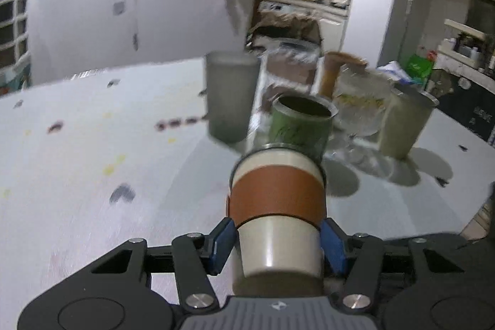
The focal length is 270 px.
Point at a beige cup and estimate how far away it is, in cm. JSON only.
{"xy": [406, 122], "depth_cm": 33.8}
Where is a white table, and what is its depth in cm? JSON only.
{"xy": [82, 180], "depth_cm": 24.2}
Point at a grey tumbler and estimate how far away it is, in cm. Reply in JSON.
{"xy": [231, 96], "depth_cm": 30.7}
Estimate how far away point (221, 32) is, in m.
1.174
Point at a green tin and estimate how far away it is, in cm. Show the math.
Position in the image: (301, 123)
Edge pixels: (269, 114), (330, 134)
Size in pixels = sqrt((330 - 269)**2 + (134 - 114)**2) = 64 px
Real size ~ 6.8 cm
Distance = focal length * real size / size in pixels = 270 * 6.8 / 64 = 28.7 cm
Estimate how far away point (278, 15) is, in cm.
123.5
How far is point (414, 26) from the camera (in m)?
1.657
